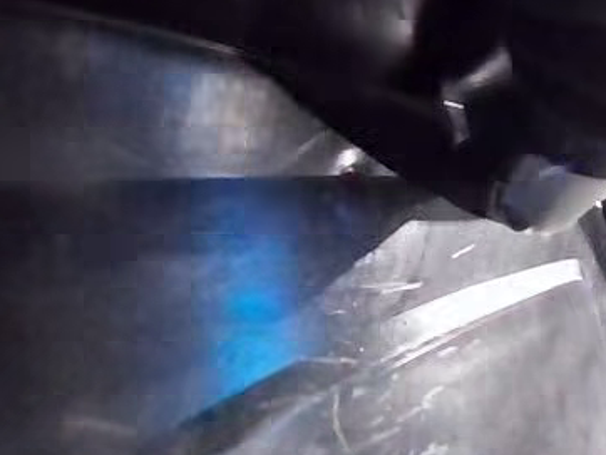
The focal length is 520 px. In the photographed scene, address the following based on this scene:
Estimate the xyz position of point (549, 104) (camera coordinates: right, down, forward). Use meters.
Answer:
(0.034, -0.017, 0.072)

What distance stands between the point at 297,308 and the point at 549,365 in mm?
94

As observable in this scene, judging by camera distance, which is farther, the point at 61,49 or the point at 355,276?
the point at 355,276

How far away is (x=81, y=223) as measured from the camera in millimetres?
68

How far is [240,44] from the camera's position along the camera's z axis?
8.4 cm

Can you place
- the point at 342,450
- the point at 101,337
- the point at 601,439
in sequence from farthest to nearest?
the point at 601,439
the point at 342,450
the point at 101,337

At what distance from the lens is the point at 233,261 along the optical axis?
0.270 feet

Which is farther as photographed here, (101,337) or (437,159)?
(437,159)

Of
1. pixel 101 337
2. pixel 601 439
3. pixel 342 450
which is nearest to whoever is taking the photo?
pixel 101 337

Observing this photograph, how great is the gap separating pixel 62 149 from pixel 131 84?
0.54 inches

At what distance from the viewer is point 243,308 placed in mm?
83

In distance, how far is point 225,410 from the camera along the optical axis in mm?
77

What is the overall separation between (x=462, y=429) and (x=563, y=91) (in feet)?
0.254

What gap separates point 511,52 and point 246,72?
41 mm

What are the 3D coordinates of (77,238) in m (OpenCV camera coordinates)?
(-0.029, 0.001, 0.068)

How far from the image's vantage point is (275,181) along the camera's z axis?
0.293 feet

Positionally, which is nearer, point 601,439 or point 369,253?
point 369,253

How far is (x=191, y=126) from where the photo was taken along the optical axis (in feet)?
0.262

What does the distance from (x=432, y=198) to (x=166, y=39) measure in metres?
0.063

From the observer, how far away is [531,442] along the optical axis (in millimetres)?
133

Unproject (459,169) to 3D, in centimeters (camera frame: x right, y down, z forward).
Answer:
(3.1, -1.2, 10.4)

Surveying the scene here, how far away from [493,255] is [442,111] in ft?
0.146

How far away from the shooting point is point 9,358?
0.200ft
